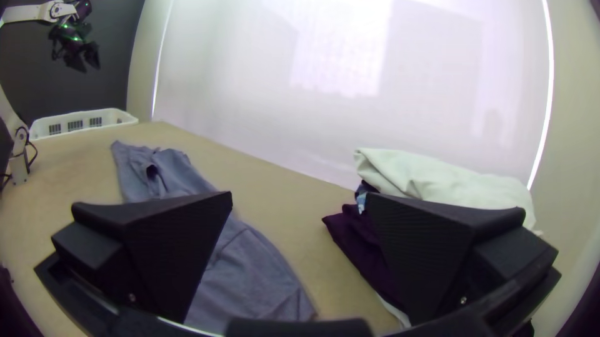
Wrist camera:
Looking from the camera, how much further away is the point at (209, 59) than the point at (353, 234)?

Roughly 0.531 m.

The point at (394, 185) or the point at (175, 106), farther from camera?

The point at (175, 106) is deeper.

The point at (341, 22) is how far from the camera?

It's 0.610 m away.

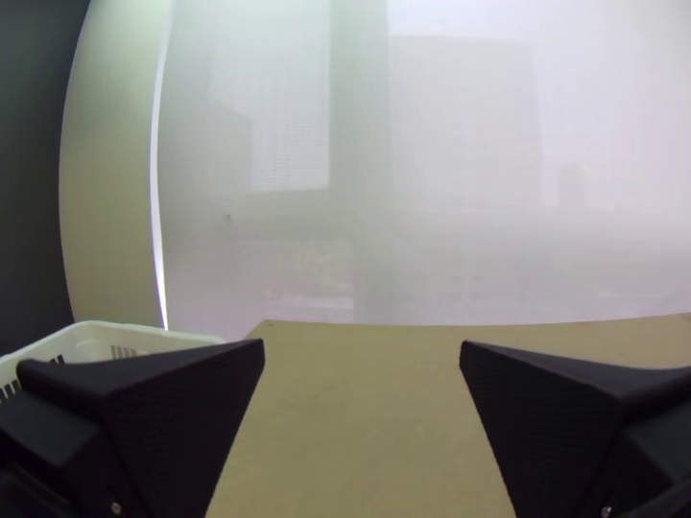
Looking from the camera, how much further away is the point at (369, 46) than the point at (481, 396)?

Roughly 0.498 m.

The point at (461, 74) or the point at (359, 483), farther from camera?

The point at (461, 74) is deeper.

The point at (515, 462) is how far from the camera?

It's 0.066 m away.

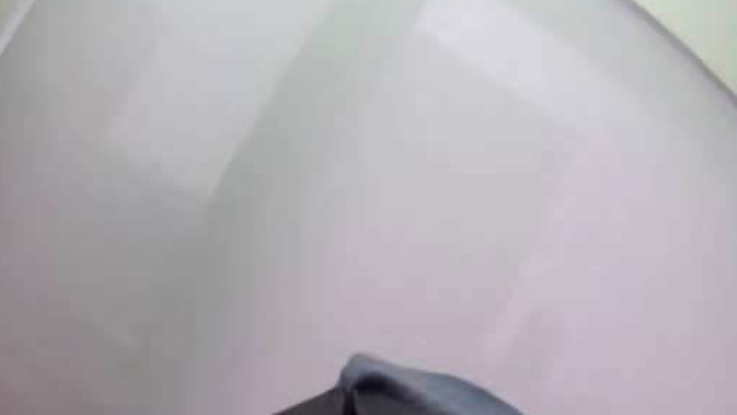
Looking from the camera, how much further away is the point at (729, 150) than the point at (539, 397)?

Roughly 0.116 m.

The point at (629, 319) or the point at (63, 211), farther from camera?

The point at (629, 319) is deeper.

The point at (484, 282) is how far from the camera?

It's 0.704 m away.

